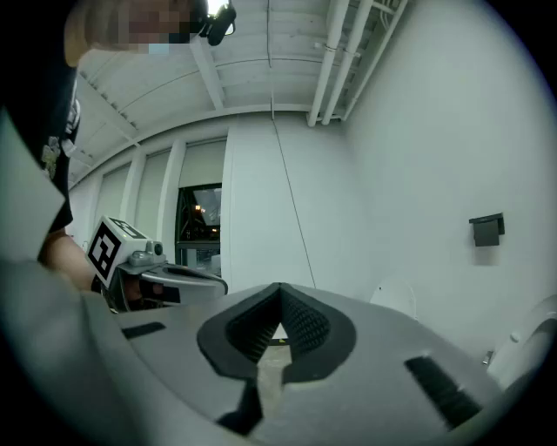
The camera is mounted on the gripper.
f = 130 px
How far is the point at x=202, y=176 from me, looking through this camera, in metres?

Relative to the camera, the point at x=202, y=176 sits at a depth of 1.588 m.

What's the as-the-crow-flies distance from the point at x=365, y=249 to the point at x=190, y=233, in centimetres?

The distance separating the point at x=365, y=249 and the point at x=190, y=233 is roughly 234.5 cm.

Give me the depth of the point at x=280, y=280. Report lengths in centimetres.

From the viewpoint of this photo, the point at x=280, y=280 is 118.7 cm away.

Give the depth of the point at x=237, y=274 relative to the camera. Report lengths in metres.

Along the camera's viewing axis, the point at x=237, y=274 is 1.187 m out.

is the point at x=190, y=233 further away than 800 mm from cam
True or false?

true

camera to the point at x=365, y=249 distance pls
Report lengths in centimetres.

The distance from the camera to the point at x=365, y=249 is 127.1 cm.

